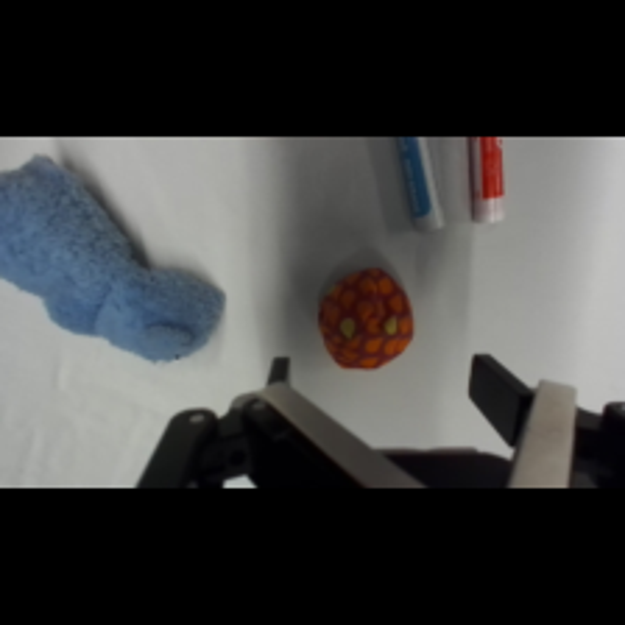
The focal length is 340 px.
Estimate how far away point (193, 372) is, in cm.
27.4
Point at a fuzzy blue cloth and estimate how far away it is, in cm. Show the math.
Position in the image: (57, 244)
Endpoints: (53, 320), (121, 235)
Size in the image = √((121 − 53)² + (320 − 235)²) = 109 px
True size ≈ 6.6 cm
Distance = focal length × true size ÷ size in the image = 340 × 6.6 ÷ 109 = 20.6 cm
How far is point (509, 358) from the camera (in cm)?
26.9
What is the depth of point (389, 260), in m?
0.247
